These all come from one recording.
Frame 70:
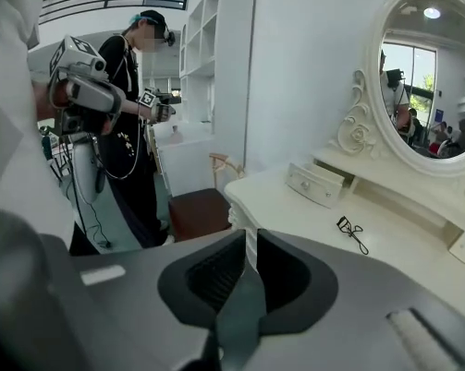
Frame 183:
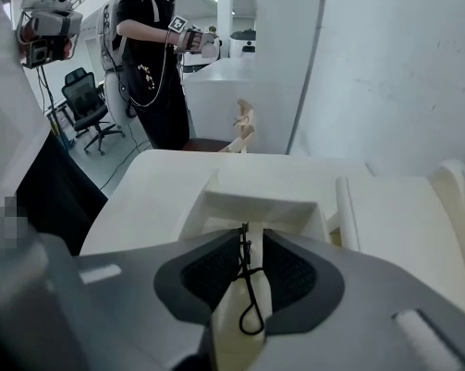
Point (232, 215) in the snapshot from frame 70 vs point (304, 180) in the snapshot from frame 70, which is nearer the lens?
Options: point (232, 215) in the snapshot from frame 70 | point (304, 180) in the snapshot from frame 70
point (304, 180) in the snapshot from frame 70

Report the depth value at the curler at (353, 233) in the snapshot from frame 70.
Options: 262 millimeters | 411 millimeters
262 millimeters

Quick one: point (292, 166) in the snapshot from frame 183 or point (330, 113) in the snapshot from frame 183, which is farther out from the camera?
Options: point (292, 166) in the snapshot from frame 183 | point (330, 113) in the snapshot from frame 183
point (330, 113) in the snapshot from frame 183

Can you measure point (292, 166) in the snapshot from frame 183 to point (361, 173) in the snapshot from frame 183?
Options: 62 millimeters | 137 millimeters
137 millimeters

